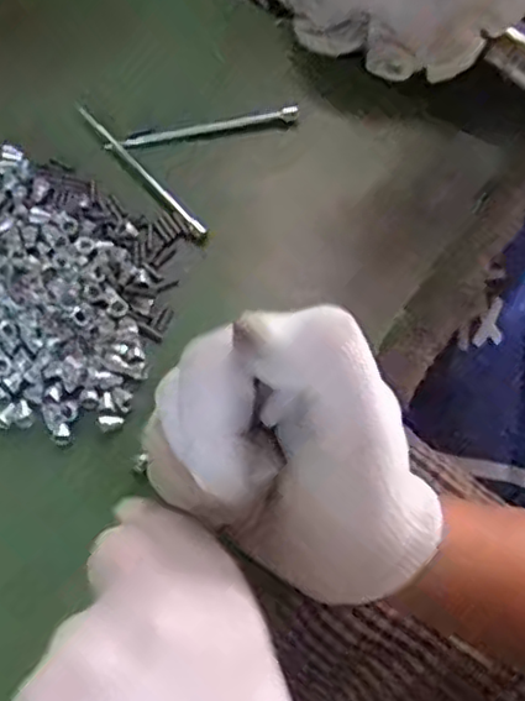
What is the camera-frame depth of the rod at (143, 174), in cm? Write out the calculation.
Opposite edges: (77, 111), (206, 241)
True size across the view ≈ 8.3 cm
Size in the image = √((206 − 77)² + (241 − 111)²) = 183 px
Focal length ≈ 760 px
Depth = focal length × true size ÷ size in the image = 760 × 8.3 ÷ 183 = 34.5 cm
